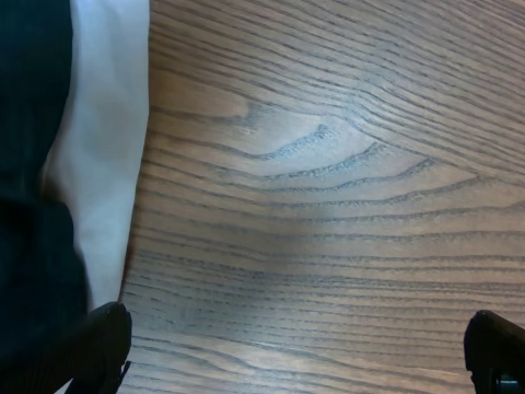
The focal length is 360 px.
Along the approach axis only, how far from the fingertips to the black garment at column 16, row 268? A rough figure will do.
36 millimetres.

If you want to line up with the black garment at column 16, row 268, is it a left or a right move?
Left.

